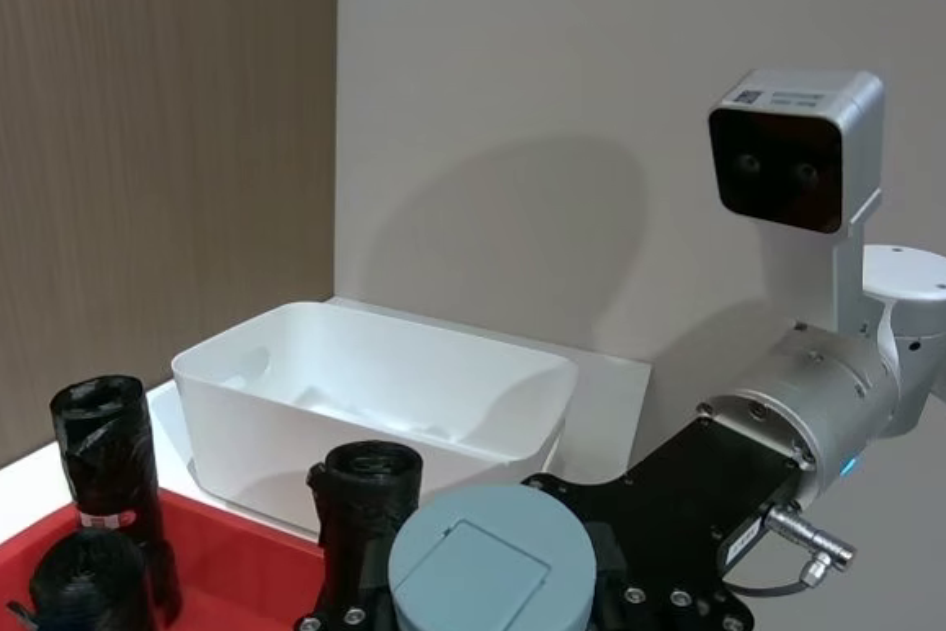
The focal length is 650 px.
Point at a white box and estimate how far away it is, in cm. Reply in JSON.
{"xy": [306, 380], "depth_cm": 66.1}
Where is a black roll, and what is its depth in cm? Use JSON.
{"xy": [92, 622], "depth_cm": 21.9}
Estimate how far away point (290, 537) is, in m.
0.39
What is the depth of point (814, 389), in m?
0.25
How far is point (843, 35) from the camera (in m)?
0.68
